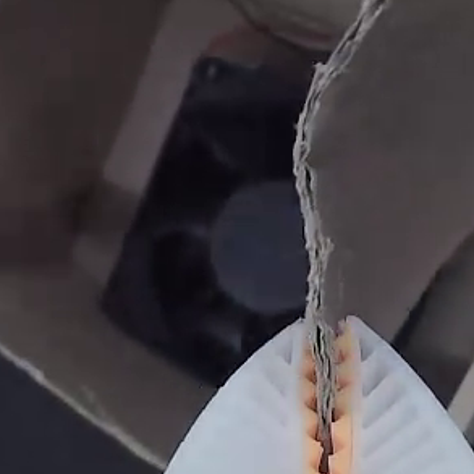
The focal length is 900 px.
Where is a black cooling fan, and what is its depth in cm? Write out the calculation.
Pixel: (206, 282)
Edge pixels: (178, 361), (291, 82)
Size in the image = sqrt((291 - 178)^2 + (361 - 82)^2) = 301 px
Physical size ≈ 9.8 cm
Depth = focal length * physical size / size in the image = 900 * 9.8 / 301 = 29.3 cm
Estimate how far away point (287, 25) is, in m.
0.264
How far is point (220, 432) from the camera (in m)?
0.122
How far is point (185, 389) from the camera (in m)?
0.275
